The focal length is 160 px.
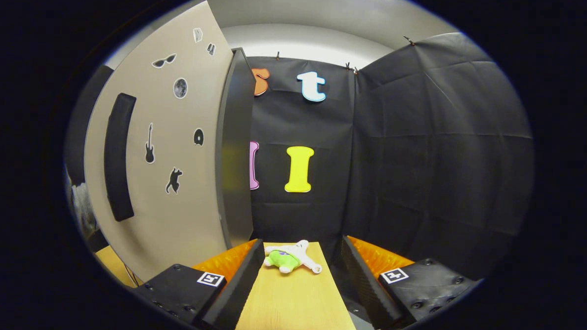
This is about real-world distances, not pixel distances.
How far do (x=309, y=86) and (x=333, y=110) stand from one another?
0.233 meters

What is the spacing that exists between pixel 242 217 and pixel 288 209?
15.36 inches

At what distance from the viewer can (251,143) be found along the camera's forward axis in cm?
84.2

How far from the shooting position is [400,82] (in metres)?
0.574

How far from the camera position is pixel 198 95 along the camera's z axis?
0.265 metres

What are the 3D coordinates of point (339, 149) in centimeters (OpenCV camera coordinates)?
(27.6, -10.8, 92.8)

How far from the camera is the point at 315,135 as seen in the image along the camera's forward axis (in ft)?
2.966

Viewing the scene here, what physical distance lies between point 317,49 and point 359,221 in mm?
1408

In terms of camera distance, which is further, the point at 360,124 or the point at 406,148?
the point at 360,124

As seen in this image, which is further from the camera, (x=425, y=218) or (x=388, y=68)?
(x=388, y=68)

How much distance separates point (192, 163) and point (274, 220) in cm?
73.5

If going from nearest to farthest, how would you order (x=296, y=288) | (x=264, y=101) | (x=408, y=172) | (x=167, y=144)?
1. (x=167, y=144)
2. (x=296, y=288)
3. (x=408, y=172)
4. (x=264, y=101)

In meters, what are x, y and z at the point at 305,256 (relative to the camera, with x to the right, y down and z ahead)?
(0.043, 0.413, 0.533)

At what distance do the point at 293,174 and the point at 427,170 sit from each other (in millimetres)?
689

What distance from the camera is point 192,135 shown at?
0.886ft

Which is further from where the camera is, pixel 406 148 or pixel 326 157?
pixel 326 157

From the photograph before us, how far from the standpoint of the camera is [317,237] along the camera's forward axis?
94.6 centimetres

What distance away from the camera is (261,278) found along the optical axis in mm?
451

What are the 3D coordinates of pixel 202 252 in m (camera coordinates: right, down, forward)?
(-0.207, 0.218, 0.261)

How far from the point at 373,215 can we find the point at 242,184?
2.210ft

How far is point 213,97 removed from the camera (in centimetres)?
32.9

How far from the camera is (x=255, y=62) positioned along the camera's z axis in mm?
838

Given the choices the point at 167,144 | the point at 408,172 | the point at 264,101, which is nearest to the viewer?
the point at 167,144
